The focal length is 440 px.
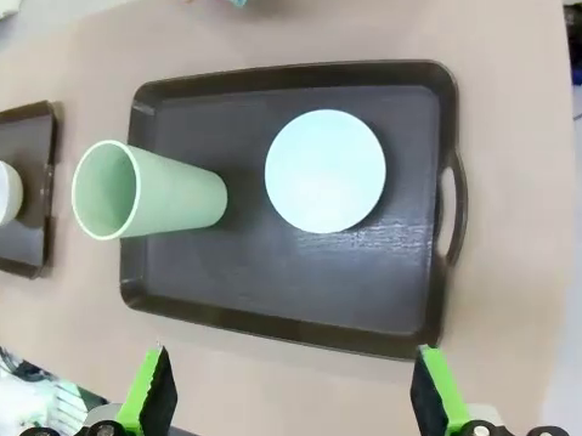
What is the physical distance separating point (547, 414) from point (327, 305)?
44.41 inches

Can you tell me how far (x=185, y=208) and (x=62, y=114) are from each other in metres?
0.37

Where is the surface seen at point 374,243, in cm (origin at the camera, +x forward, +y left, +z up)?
(43.1, -8.3, -2.5)

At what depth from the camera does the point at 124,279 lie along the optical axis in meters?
0.54

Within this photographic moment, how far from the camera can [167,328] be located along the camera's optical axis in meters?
0.53

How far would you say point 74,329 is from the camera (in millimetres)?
607

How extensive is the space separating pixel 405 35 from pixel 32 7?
2.62m

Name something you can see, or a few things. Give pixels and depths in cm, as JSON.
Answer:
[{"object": "green cup", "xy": [147, 191], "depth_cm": 35.2}]

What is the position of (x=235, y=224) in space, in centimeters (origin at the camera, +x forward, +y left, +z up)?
(49.3, 6.3, -0.7)

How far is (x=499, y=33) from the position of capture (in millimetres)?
389

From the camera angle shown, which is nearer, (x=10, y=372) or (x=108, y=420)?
(x=108, y=420)

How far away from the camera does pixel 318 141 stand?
1.316 ft

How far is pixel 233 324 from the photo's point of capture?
18.60 inches

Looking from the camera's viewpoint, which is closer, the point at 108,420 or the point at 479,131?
the point at 108,420

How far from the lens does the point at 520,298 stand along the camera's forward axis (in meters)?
0.38

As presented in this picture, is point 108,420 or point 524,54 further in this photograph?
point 524,54

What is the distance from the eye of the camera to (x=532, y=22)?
1.231 feet

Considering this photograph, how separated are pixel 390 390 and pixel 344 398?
52mm
